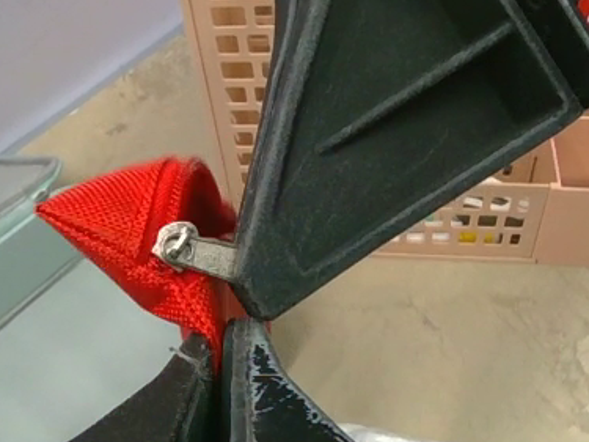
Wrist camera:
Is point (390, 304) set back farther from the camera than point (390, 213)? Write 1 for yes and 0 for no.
1
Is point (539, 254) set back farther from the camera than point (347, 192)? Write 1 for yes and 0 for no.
1
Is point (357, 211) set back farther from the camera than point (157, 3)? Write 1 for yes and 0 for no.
0
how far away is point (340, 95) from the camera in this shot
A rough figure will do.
About 143 mm from the camera.
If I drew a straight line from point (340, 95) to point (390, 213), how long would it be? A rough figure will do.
My estimate is 27 mm.
